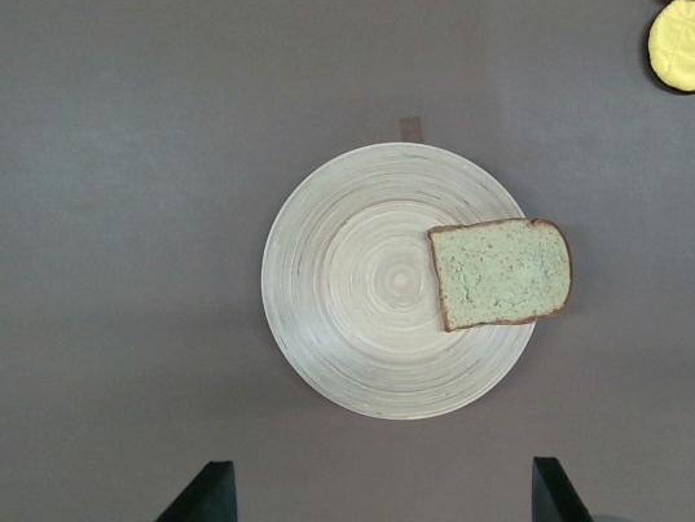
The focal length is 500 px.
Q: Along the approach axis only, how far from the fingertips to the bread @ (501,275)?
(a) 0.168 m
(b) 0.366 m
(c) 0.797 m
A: b
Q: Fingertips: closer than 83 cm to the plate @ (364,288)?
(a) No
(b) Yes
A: b
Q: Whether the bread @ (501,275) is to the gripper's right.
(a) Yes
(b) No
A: a
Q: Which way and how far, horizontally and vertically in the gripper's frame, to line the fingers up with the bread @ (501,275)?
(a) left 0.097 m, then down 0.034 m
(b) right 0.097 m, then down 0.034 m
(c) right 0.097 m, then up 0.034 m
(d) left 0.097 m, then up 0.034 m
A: c
